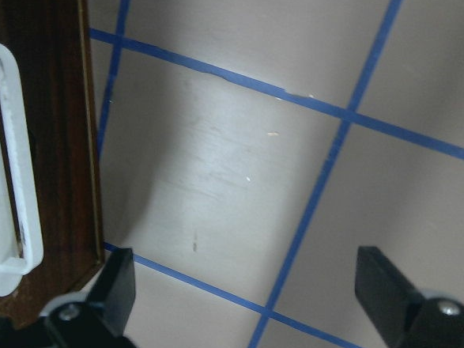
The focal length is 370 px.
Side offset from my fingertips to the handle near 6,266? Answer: 16.9 cm left
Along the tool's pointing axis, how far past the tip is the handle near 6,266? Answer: 9.9 cm
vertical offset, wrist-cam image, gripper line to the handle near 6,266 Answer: 5.8 cm down
